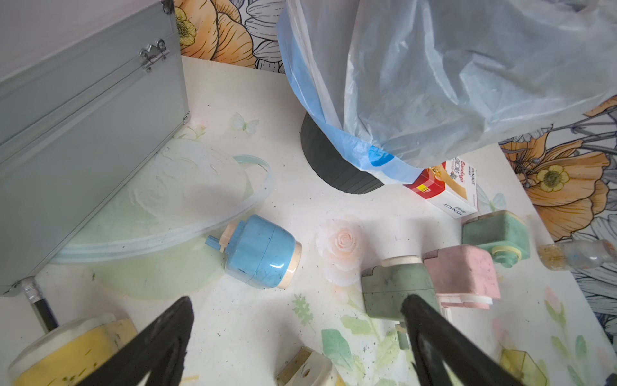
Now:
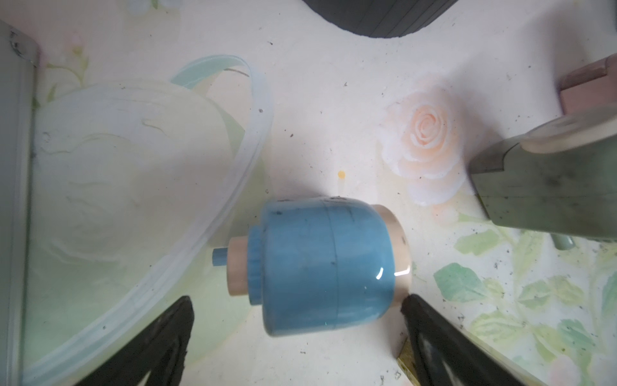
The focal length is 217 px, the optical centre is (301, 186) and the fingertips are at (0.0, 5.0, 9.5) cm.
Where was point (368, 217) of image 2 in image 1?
[289, 238]
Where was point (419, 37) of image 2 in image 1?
[354, 197]
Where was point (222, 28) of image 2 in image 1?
[265, 149]
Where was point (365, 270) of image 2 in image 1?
[275, 260]
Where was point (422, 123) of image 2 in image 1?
[342, 236]
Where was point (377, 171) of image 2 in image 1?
[310, 248]
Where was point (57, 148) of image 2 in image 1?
[167, 155]
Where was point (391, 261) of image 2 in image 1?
[288, 263]
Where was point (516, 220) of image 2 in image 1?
[375, 310]
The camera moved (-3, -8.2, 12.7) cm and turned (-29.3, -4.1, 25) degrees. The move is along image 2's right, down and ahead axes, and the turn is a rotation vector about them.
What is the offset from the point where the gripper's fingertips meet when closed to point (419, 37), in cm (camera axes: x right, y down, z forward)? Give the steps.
Match in image 1: (354, 197)
Lens distortion: small
Without the rotation = (354, 197) rotated by (29.3, 4.1, -25) degrees = (352, 48)
Shift in x = 352 - 419 = -67 px
Pixels from centre = 352 - 301 = 51 px
Depth = (focal length * move right - pixels from centre * move ahead) / shift = (217 * (-3) - 51 * 12.7) / (-67) = (-651 - 647.7) / (-67) = -1298.7 / (-67) = 19.4 cm
Right of the camera ≈ 10.6 cm
Down from the camera ≈ -12.5 cm
Offset = (right, down, depth) - fingertips = (10.6, -12.5, 19.4) - (0.0, 5.0, 9.5) = (10.6, -17.5, 9.9) cm
Between the fingers? no
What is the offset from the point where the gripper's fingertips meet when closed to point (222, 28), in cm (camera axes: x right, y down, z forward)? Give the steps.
Match in image 1: (265, 149)
Lens distortion: small, but non-square pixels can throw off triangulation
Depth ≈ 16.6 cm
Right of the camera ≈ -6.1 cm
Down from the camera ≈ -11.4 cm
Offset = (right, down, depth) - fingertips = (-6.1, -11.4, 16.6) - (0.0, 5.0, 9.5) = (-6.1, -16.4, 7.1) cm
Between the fingers? no
